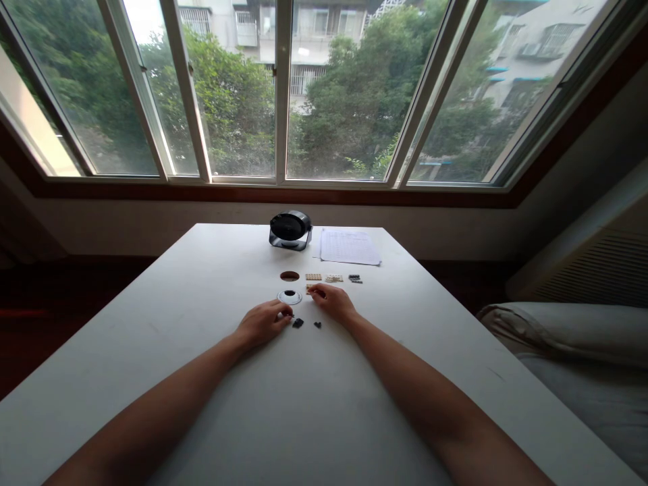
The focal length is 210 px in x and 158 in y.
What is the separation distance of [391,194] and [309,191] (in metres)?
0.571

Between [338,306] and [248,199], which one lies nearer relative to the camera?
[338,306]

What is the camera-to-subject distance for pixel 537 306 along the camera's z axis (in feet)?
3.448

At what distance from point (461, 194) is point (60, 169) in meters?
3.055

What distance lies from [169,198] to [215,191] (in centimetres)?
36.7

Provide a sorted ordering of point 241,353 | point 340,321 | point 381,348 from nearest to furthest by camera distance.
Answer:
point 241,353, point 381,348, point 340,321

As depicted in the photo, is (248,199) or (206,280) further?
(248,199)

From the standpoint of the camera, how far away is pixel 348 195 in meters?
1.504

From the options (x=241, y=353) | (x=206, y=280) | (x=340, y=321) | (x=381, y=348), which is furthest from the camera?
(x=206, y=280)

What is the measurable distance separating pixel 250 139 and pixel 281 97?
6.589 m

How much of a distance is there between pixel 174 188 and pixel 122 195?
450mm

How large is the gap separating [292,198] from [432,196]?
39.06 inches

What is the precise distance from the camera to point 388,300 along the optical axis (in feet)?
2.035

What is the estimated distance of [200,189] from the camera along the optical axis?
1.290 meters

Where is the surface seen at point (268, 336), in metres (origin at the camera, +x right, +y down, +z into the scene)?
(-0.114, 0.250, 0.414)

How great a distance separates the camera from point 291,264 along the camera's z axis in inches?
27.99

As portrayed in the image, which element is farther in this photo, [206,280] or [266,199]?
[266,199]

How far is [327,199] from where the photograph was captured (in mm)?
1550

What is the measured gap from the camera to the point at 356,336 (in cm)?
45.3

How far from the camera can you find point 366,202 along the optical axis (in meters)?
1.640

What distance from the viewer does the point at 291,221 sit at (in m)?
0.732

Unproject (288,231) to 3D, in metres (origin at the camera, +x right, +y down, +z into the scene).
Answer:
(-0.132, -0.054, 0.750)

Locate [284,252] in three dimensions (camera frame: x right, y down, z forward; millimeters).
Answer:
(-153, 49, 775)
